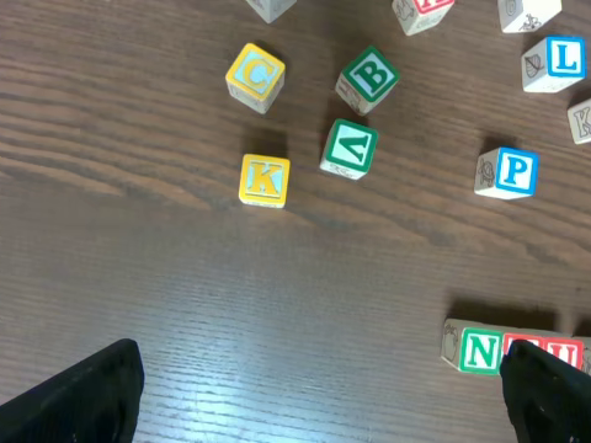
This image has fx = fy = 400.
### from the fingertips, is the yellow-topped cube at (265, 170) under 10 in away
yes

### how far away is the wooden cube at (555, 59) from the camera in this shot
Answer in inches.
11.3 in

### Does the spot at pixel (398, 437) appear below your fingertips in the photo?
yes

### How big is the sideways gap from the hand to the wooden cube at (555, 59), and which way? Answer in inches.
right by 6.7 in

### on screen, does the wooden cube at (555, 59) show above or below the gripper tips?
above

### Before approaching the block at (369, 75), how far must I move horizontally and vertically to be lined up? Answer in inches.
right by 1.4 in, up by 1.7 in

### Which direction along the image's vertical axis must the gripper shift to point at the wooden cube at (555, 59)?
up

